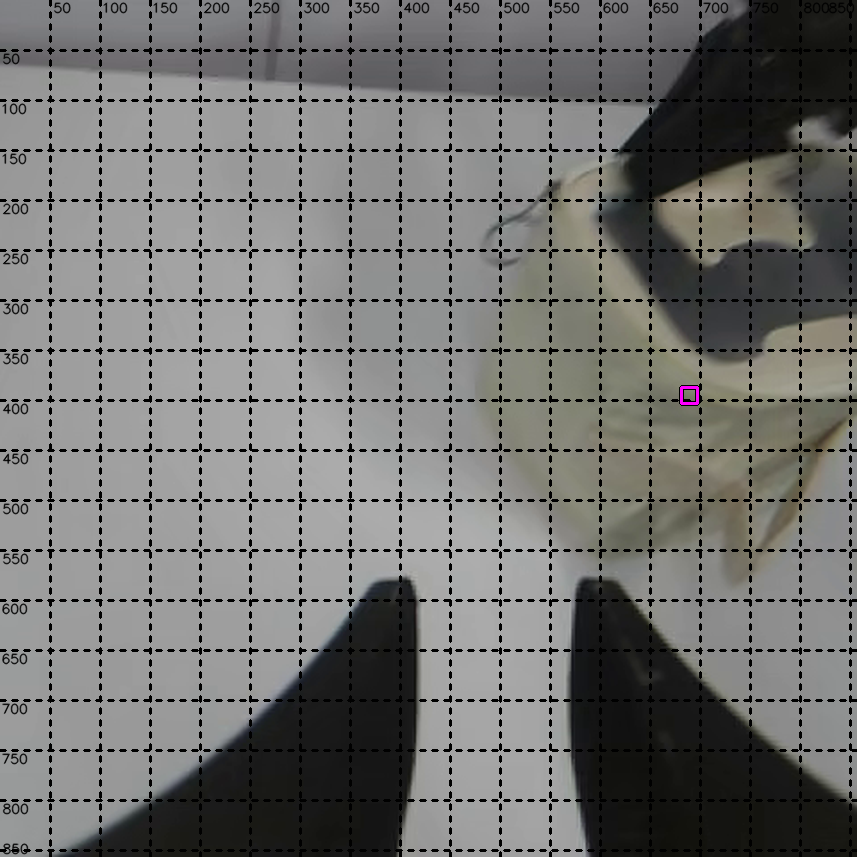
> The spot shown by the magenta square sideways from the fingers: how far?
7.1 centimeters right
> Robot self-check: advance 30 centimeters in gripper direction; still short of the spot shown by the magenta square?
No
